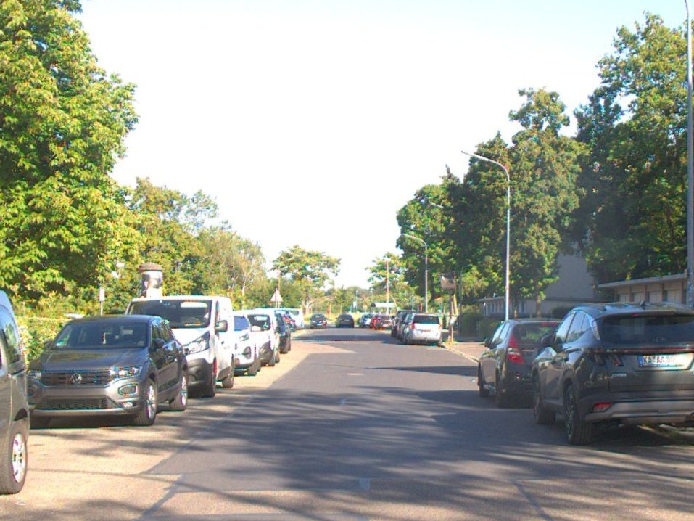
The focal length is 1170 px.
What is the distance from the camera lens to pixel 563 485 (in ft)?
35.4

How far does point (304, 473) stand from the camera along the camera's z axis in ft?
38.4

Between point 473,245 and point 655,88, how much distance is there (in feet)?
38.1

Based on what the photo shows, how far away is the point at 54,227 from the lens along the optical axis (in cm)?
2764

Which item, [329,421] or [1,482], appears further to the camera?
[329,421]

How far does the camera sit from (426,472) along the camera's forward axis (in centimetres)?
1176

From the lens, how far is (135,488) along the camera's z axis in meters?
10.9

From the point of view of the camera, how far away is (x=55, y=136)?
2761 centimetres

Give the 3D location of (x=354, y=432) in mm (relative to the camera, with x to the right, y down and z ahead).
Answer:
(106, 2254, 16104)

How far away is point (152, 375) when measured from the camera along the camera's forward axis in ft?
54.4

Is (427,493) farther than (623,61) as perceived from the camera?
No

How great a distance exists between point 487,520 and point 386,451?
471 cm

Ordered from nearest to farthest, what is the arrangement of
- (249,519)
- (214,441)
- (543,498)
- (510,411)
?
(249,519), (543,498), (214,441), (510,411)

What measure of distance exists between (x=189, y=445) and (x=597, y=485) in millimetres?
5817

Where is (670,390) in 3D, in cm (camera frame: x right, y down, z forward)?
(372, 142, 1331)

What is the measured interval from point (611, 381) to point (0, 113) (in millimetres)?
19549

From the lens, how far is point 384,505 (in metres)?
9.68

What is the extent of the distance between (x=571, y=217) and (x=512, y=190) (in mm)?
4091

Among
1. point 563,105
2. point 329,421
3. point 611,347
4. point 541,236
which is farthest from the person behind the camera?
point 563,105

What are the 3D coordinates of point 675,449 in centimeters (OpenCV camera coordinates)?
(389, 213, 1369)

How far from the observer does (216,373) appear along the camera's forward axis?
23.1m

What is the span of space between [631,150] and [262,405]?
3918 cm
